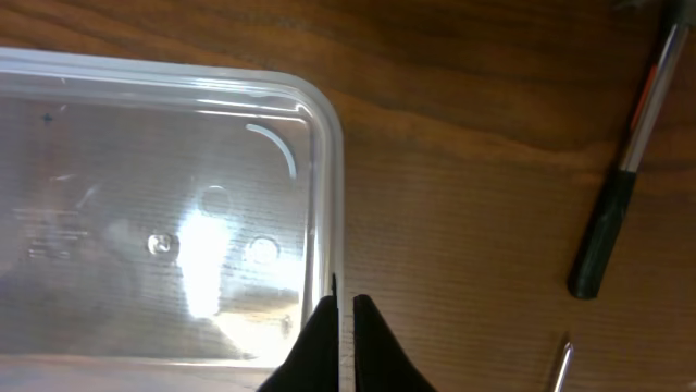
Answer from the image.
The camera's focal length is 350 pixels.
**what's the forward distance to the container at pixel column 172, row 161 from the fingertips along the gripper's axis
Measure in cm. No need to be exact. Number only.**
12

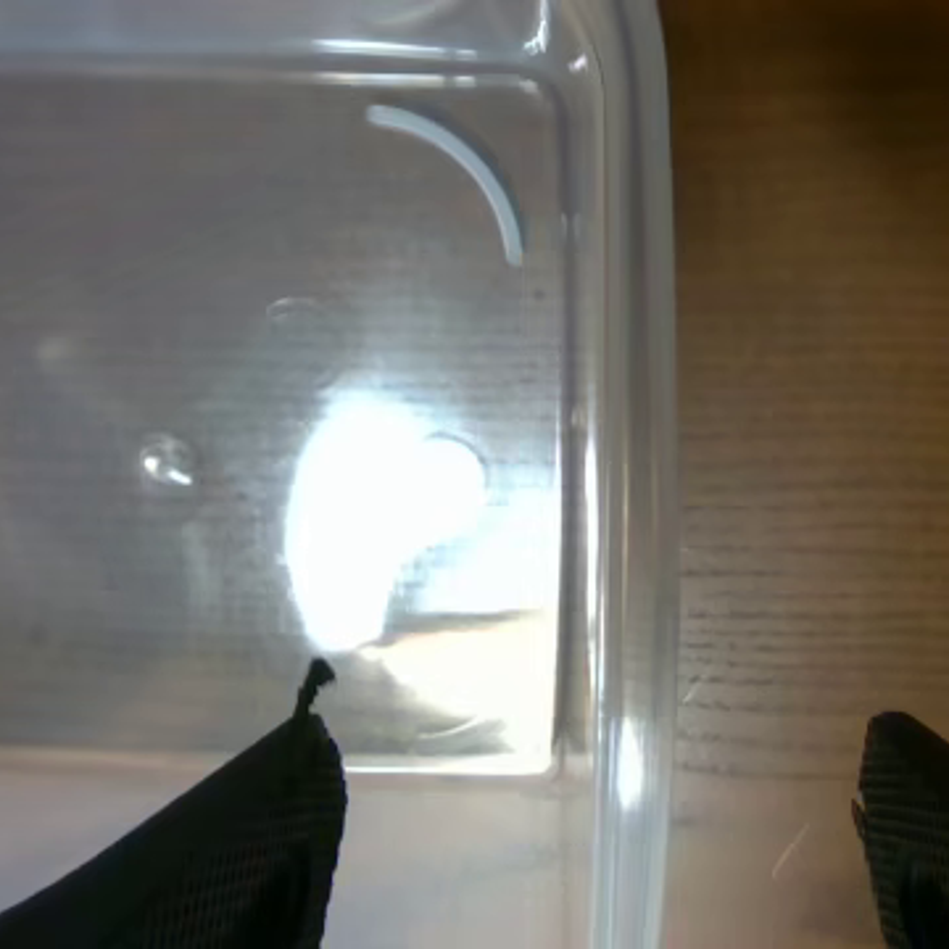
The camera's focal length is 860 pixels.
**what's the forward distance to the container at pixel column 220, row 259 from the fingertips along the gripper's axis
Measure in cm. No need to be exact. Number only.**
10

